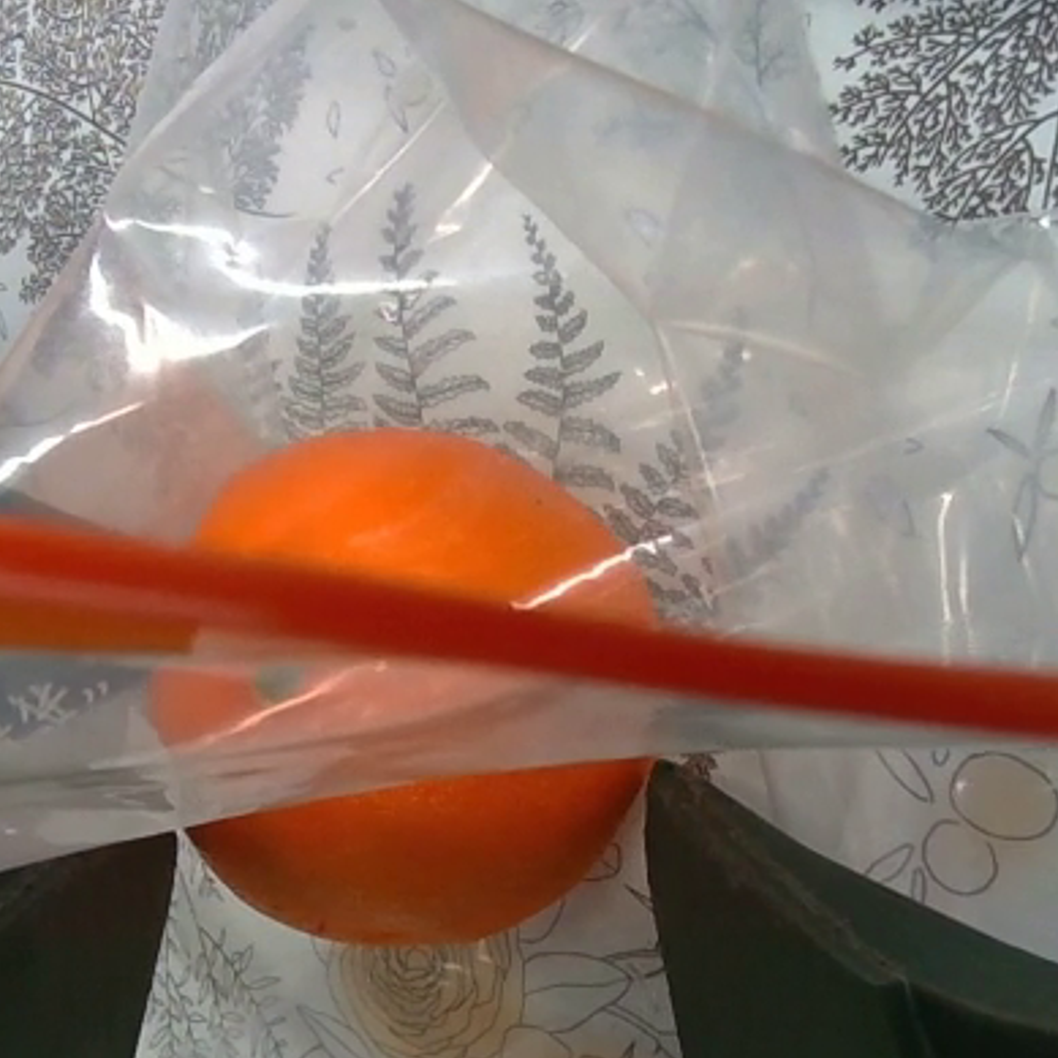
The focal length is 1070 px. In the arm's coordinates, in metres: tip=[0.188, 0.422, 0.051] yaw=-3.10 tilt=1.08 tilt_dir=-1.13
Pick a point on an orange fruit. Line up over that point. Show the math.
Orange fruit: at (452, 860)
Where the gripper would land: (409, 793)
Offset right in the image ~ 0.013 m
Offset up in the image ~ -0.008 m
Image right, in the arm's axes = (cos(yaw), sin(yaw)) = (cos(-3.10), sin(-3.10)) = (-0.999, -0.042)
Image up, in the arm's axes = (-sin(yaw), cos(yaw)) = (0.042, -0.999)
Move = offset right * image right + offset up * image up = 0.013 * (-0.999, -0.042) + (-0.008) * (0.042, -0.999) = (-0.013, 0.007) m
Goal = tip + move = (0.188, 0.422) + (-0.013, 0.007) = (0.175, 0.429) m
Length of the move = sqrt((-0.013)**2 + 0.007**2) = 0.015 m
Lined up before moving (within 0.02 m)? 0.015 < 0.02, so yes
